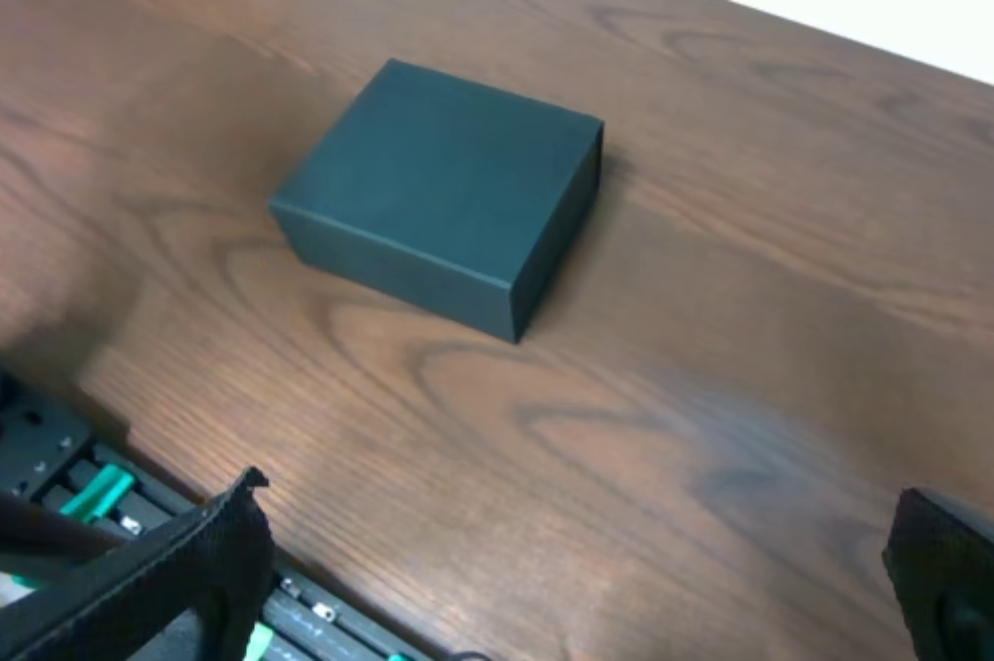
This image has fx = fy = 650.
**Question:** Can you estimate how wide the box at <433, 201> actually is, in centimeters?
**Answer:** 21.2 centimeters.

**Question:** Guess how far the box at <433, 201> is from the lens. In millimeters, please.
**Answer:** 481 millimeters.

